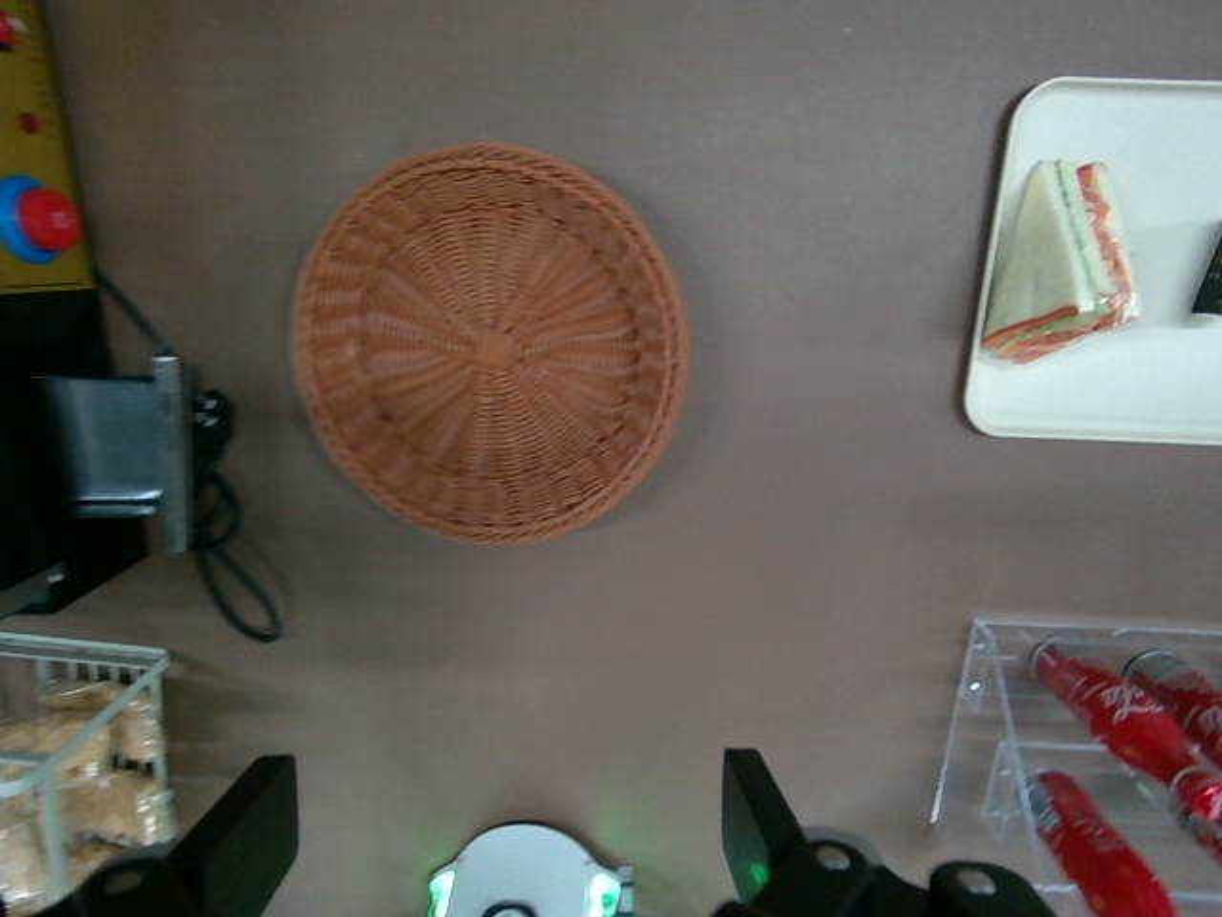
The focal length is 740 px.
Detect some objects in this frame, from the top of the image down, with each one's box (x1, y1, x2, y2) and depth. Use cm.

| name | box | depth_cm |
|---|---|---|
| white tray | [964, 76, 1222, 445] | 59.3 |
| round wicker basket | [292, 145, 687, 543] | 58.7 |
| wrapped sandwich | [981, 160, 1138, 363] | 50.3 |
| clear acrylic rack | [932, 619, 1222, 917] | 65.0 |
| white wire basket | [0, 632, 170, 913] | 54.7 |
| red soda bottle | [1031, 638, 1222, 833] | 55.9 |
| packaged bread | [0, 711, 113, 779] | 63.6 |
| packaged bread | [59, 770, 178, 846] | 65.5 |
| red soda bottle | [1027, 772, 1176, 917] | 48.5 |

